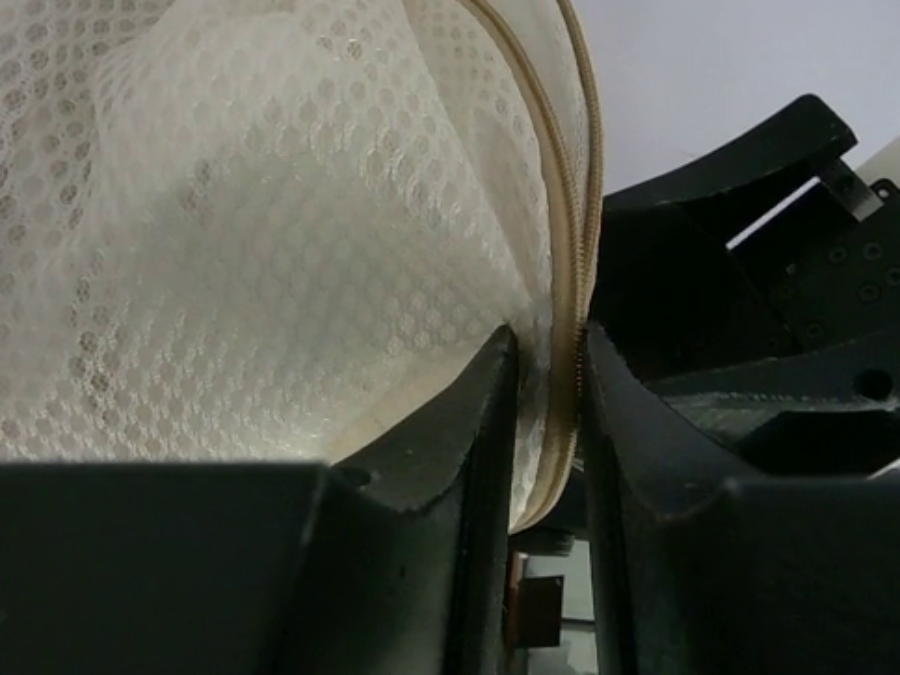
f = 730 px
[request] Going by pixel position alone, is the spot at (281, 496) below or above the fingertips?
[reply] below
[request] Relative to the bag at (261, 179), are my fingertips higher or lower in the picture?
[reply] lower
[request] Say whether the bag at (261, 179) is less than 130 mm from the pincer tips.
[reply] yep
